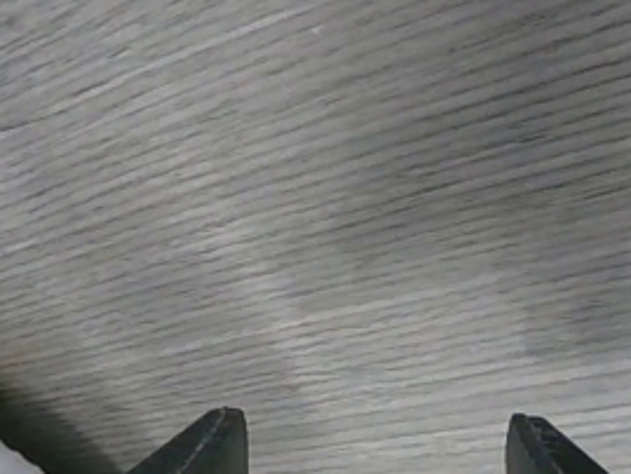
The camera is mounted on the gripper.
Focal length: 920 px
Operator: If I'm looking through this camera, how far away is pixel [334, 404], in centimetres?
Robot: 18.3 cm
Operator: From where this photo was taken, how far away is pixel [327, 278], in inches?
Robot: 6.6 in
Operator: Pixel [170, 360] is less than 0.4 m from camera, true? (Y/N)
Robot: Y
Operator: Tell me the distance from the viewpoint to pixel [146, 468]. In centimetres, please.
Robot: 11.3 cm
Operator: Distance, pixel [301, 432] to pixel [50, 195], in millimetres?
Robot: 69 mm
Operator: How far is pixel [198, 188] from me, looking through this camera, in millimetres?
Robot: 168 mm
